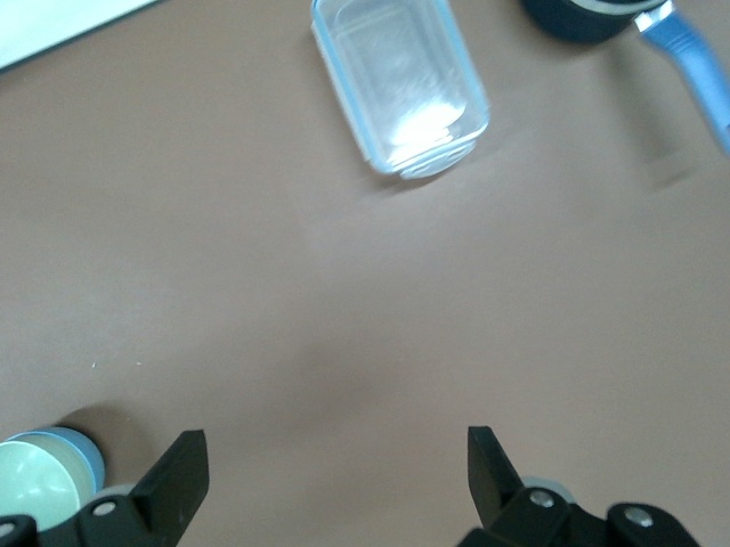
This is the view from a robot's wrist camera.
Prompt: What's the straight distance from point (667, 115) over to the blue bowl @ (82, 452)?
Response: approximately 808 mm

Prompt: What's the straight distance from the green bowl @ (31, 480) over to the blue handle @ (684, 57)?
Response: approximately 841 mm

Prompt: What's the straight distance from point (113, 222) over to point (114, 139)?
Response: approximately 102 mm

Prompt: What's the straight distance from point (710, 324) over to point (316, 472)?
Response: approximately 528 mm

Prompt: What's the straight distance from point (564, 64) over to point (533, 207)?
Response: approximately 172 mm

